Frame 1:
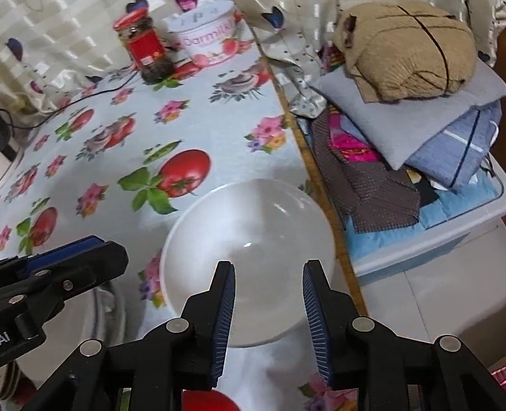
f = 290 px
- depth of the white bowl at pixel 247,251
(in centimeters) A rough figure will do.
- Approximately 21 centimeters.
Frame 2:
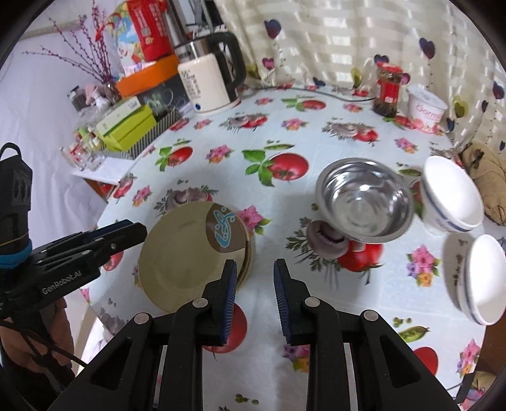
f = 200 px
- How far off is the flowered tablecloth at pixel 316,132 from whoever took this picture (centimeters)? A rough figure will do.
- Depth: 34 centimeters.
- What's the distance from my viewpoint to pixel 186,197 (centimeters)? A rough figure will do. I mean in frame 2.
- About 31 centimeters.
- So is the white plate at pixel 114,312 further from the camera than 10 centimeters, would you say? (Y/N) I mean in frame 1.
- Y
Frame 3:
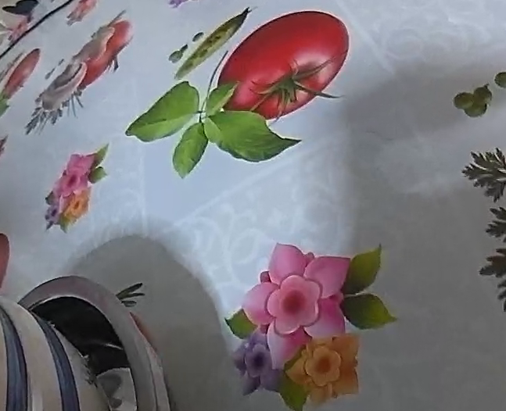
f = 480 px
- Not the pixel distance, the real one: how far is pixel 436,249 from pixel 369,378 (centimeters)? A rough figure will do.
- 4 centimeters or so.
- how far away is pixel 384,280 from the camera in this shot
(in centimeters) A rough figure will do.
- Depth: 14 centimeters.
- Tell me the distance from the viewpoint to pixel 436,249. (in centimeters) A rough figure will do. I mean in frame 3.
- It's 14 centimeters away.
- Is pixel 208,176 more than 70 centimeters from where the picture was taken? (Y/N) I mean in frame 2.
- N
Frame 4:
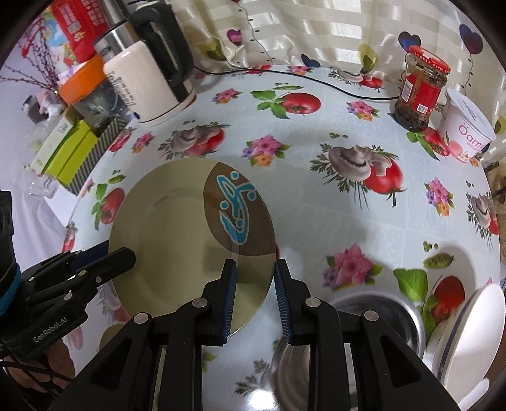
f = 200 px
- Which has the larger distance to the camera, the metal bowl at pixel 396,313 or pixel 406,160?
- Pixel 406,160 is farther.
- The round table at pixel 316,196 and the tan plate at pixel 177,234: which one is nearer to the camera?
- That would be the tan plate.
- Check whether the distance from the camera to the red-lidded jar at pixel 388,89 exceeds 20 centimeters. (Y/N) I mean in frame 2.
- Y
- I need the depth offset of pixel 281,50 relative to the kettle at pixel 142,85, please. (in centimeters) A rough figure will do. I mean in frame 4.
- Around 4 centimeters, I think.
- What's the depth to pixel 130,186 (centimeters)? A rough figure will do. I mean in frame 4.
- It's 26 centimeters away.
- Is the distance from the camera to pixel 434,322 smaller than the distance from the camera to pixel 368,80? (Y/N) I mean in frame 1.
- N
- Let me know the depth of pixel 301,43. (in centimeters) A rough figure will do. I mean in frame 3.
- 21 centimeters, roughly.
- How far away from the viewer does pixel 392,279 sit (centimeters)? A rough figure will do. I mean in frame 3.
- It's about 14 centimeters away.
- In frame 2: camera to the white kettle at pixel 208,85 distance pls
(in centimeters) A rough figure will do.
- I'd estimate 41 centimeters.
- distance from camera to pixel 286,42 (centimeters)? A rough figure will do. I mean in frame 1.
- Estimated at 53 centimeters.
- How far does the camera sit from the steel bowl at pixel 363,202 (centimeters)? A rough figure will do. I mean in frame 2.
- Estimated at 23 centimeters.
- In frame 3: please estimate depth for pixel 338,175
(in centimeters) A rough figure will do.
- Roughly 17 centimeters.
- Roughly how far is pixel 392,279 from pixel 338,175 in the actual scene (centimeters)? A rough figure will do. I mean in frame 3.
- I get 4 centimeters.
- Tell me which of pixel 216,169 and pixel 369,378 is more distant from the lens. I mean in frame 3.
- I'd go with pixel 216,169.
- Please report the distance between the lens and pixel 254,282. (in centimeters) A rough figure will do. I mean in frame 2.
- About 21 centimeters from the camera.
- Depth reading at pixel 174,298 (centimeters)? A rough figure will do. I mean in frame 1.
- Somewhere near 17 centimeters.
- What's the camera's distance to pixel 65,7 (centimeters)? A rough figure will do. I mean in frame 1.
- 40 centimeters from the camera.
